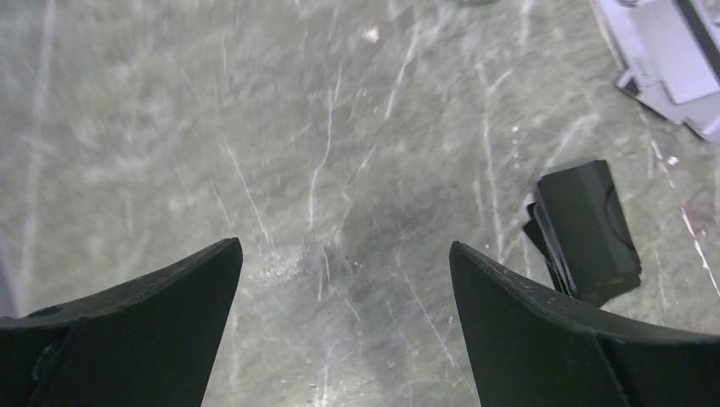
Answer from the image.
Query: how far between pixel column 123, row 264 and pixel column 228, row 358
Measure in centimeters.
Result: 10.9 cm
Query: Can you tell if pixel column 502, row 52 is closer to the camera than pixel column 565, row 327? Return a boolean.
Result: False
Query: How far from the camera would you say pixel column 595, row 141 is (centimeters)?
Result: 28.8 cm from the camera.
